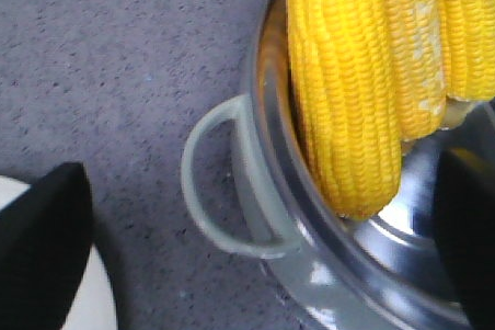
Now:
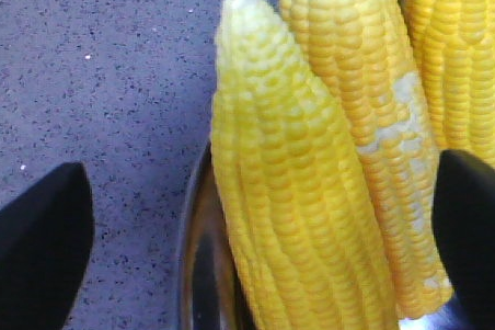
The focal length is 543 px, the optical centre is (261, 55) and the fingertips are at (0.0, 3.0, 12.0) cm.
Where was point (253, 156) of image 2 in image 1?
out of view
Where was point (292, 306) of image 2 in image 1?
[328, 73]
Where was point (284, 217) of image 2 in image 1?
[330, 2]
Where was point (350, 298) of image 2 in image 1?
[366, 72]
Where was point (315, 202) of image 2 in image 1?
out of view
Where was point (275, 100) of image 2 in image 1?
out of view
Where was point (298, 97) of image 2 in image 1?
out of view
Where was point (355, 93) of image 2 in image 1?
out of view
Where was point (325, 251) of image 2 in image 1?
[354, 31]
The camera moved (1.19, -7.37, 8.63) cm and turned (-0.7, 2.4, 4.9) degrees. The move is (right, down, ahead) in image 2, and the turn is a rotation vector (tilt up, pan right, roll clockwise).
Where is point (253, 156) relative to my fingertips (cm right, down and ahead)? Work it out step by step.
Same point in image 1: out of view, so can't triangulate
Depth: about 15.0 cm
Right of the camera = (x - centre x) * depth / focal length = (253 - 261) * 15.0 / 543 = -0.2 cm
Down from the camera = (y - centre y) * depth / focal length = (156 - 55) * 15.0 / 543 = 2.8 cm
From the fingertips = (right, down, depth) - fingertips = (-0.2, 2.8, 15.0) - (0.0, 3.0, 12.0) = (-0.2, -0.2, 3.0) cm
Would the fingertips close on that exact spot? no
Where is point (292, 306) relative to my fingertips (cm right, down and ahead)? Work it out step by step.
Same point in image 1: (328, 73)
Lens distortion: small
Corrected for the turn = (328, 73) rotated by (0.7, -2.4, -4.9) degrees = (306, 62)
Parallax in y = 62 - 306 = -244 px
Pixels from centre = 62 - 55 = 7 px
Depth = (focal length * move down - pixels from centre * move ahead) / parallax = (543 * (-7.37) - 7 * 8.63) / (-244) = (-4001.91 - 60.41) / (-244) = -4062.32 / (-244) = 16.6 cm
Right of the camera = (x - centre x) * depth / focal length = (292 - 261) * 16.6 / 543 = 0.9 cm
Down from the camera = (y - centre y) * depth / focal length = (306 - 55) * 16.6 / 543 = 7.7 cm
From the fingertips = (right, down, depth) - fingertips = (0.9, 7.7, 16.6) - (0.0, 3.0, 12.0) = (0.9, 4.7, 4.6) cm
Would the fingertips close on that exact spot? no
